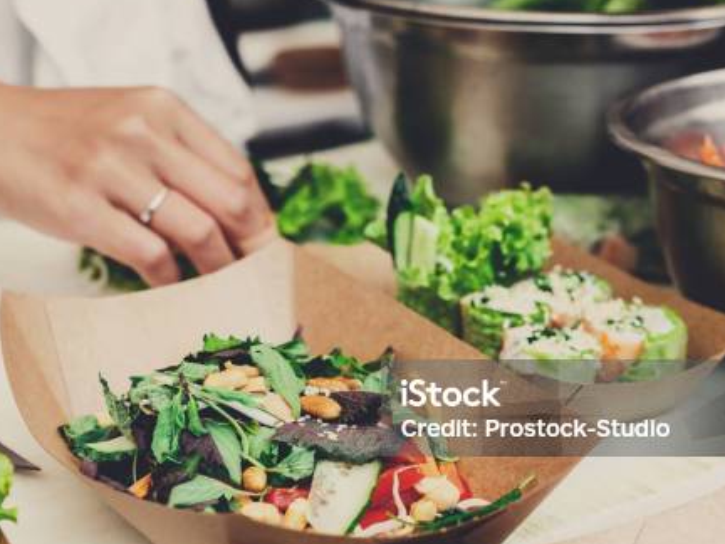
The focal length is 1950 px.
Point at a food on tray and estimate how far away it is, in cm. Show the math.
Position in the image: (276, 444)
Opposite edges: (67, 423), (531, 484)
Apparent size = √((531 - 67)² + (484 - 423)²) = 468 px
True size ≈ 14.3 cm
Depth = focal length · true size / apparent size = 1950 · 14.3 / 468 = 59.6 cm
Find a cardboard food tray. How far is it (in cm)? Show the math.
Position in the image: (232, 308)
Opposite edges: (0, 333), (569, 469)
Apparent size = √((569 - 0)² + (469 - 333)²) = 585 px
True size ≈ 20.0 cm
Depth = focal length · true size / apparent size = 1950 · 20.0 / 585 = 66.7 cm
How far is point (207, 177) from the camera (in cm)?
73.9
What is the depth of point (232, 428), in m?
0.60
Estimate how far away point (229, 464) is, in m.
0.59
